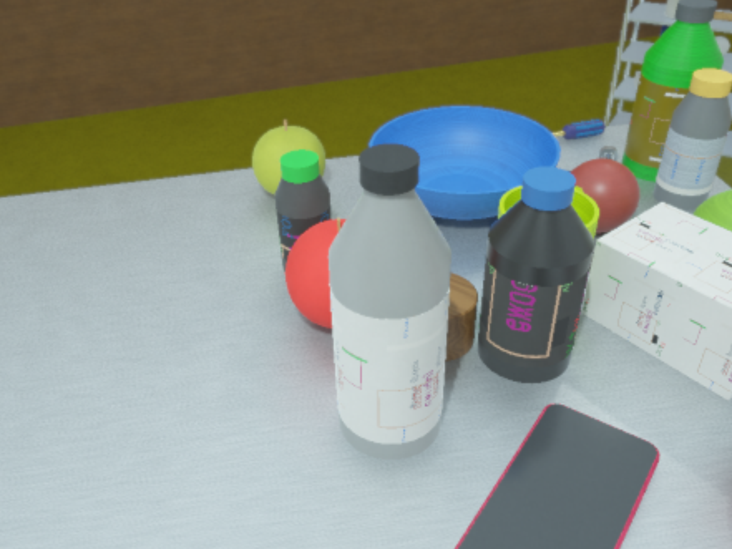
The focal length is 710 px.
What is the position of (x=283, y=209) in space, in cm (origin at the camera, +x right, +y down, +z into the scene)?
(-6.6, -5.1, 55.5)

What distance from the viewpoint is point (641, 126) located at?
0.682 meters

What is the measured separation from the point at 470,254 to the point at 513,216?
16.8 centimetres

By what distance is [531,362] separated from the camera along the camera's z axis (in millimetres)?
483

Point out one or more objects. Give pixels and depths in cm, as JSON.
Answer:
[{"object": "bottle", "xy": [535, 281], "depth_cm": 44.2}]

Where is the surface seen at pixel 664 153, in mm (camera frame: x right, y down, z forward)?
(263, -107, 653)

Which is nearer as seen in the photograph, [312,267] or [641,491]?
[641,491]

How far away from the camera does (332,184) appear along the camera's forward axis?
0.713 meters

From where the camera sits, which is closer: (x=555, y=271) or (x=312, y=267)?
(x=555, y=271)

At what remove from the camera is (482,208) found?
60.5cm

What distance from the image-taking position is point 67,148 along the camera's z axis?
2.669 metres

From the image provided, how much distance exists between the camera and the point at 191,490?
427 mm

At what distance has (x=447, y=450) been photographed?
450mm

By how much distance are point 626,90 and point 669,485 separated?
2397mm

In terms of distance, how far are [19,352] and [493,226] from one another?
0.363m

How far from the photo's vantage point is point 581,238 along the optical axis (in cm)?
44.3

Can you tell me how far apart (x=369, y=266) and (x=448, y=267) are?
46 millimetres
